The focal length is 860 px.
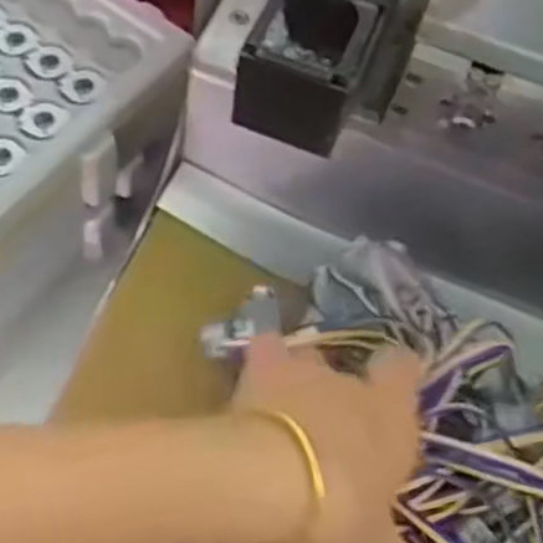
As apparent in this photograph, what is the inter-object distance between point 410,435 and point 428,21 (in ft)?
0.632

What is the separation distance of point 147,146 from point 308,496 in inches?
12.70

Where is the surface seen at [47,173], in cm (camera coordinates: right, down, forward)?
(-12.7, -5.6, 47.8)

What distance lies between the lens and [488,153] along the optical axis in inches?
17.47

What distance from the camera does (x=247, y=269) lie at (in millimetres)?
536

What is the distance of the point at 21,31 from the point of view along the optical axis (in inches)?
20.97

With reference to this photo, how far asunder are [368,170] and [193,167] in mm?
112

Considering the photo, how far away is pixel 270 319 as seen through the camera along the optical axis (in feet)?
1.652

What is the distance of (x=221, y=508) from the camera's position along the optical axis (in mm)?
294

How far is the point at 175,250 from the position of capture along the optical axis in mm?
538

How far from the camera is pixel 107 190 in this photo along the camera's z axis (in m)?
0.539

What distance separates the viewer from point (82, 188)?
51.8 cm

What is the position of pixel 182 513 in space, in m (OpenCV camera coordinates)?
(-0.030, 0.079, 0.291)

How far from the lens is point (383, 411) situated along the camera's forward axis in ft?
1.162

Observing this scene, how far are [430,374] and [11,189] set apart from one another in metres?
0.245

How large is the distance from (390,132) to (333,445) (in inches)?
7.56

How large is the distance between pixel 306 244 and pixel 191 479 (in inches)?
10.32

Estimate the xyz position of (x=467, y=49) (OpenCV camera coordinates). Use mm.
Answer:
(93, -106, 416)
